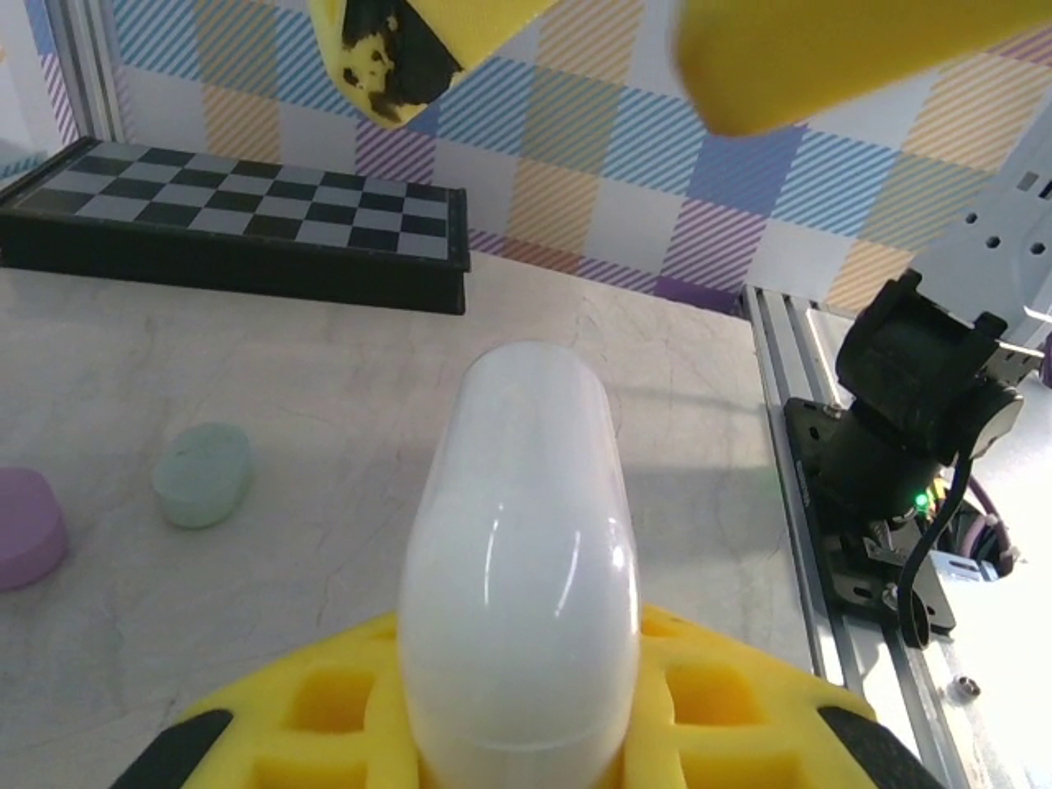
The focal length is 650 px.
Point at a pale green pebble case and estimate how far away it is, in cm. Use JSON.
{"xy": [204, 475], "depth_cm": 32.4}
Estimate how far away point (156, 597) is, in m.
0.294
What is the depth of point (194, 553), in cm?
31.5
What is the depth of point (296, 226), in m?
0.524
